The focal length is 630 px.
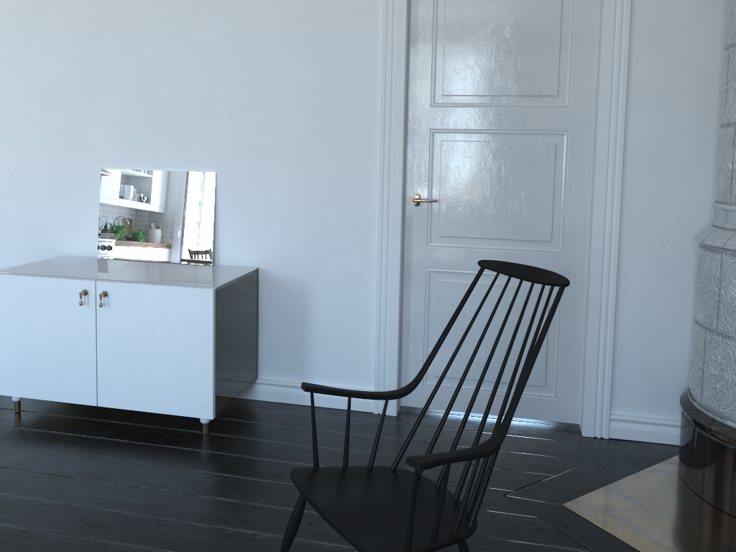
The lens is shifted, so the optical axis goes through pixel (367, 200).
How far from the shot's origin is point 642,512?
8.01ft

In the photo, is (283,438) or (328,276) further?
(328,276)

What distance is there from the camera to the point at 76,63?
140 inches

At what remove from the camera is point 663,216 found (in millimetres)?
2980

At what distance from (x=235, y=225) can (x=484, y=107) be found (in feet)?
4.79

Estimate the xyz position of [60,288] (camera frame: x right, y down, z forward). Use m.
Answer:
(-1.48, 0.42, 3.04)

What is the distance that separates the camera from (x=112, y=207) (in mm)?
3549

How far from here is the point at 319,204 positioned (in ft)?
10.9

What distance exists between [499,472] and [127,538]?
1.50 meters

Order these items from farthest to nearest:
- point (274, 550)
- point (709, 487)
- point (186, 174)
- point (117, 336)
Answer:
point (186, 174) → point (117, 336) → point (709, 487) → point (274, 550)

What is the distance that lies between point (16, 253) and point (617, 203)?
11.0 feet

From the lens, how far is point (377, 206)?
3.26 m

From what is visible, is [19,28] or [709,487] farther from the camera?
[19,28]

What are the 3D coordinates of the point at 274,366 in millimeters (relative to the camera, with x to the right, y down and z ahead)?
(-511, 906, 3446)

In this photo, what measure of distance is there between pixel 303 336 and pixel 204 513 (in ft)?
3.75

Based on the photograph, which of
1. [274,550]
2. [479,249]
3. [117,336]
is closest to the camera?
[274,550]

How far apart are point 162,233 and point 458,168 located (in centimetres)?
165

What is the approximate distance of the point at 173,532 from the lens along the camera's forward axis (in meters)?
2.26

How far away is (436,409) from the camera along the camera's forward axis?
10.9 ft

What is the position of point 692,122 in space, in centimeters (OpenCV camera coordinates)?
(150, -36, 293)

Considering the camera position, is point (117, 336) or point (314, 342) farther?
point (314, 342)

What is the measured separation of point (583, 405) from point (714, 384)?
711 mm

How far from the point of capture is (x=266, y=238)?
340 cm
